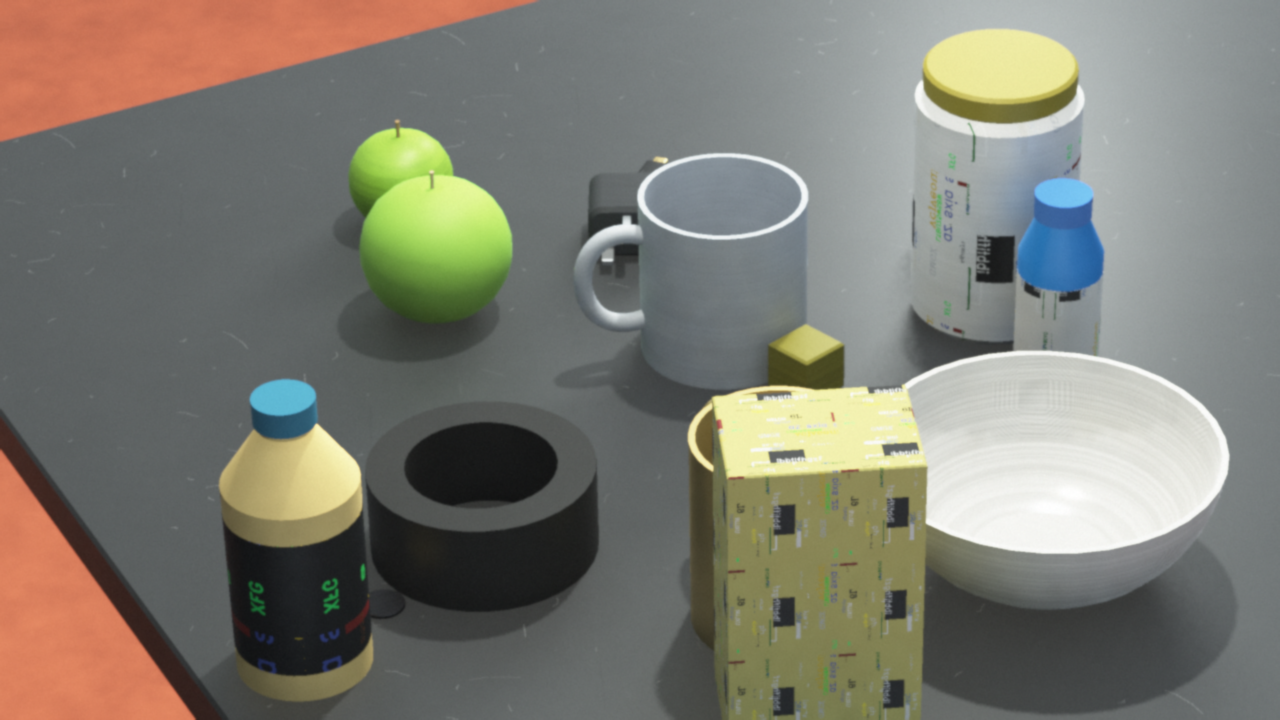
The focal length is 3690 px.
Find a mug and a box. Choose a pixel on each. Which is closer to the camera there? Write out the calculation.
Mug: at (708, 279), depth ≈ 192.2 cm
Box: at (819, 555), depth ≈ 163.3 cm
Depths: 163.3 < 192.2
Answer: box
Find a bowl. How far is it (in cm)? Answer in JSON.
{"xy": [1061, 476], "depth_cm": 186.0}
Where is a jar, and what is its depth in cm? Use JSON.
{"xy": [986, 171], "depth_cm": 192.7}
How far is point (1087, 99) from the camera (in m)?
2.22
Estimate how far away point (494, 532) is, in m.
1.77
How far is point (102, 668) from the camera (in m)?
2.82
